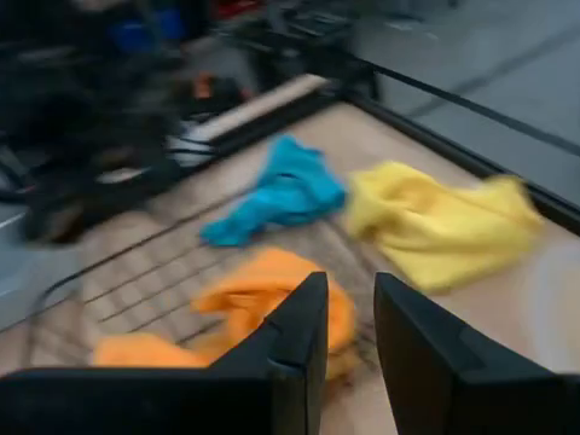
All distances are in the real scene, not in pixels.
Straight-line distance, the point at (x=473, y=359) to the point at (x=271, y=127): 704 millimetres.
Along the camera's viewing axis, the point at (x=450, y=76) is 2372 millimetres out.
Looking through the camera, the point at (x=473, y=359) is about 60 millimetres away.
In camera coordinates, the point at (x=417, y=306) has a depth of 81 millimetres.
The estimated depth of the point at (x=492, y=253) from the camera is 386 millimetres.
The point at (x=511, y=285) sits 376 millimetres from the camera.
